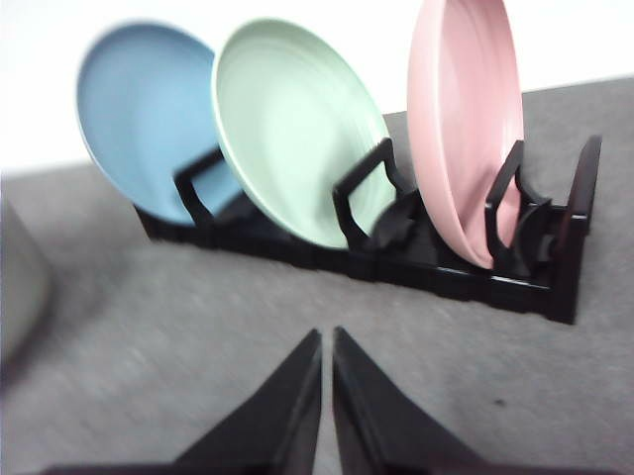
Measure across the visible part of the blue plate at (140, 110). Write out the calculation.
Actual size ≈ 18.7 cm
Edges: (147, 23), (147, 211)
Size in the image = 211 - 23 = 188 px
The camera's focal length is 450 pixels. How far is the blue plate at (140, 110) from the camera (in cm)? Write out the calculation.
Distance = focal length × actual size / size in the image = 450 × 18.7 / 188 = 44.8 cm
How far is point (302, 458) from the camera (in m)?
0.085
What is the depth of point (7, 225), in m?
0.326
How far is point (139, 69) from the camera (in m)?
0.444
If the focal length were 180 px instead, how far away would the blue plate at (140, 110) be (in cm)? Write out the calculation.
Distance = focal length × actual size / size in the image = 180 × 18.7 / 188 = 17.9 cm
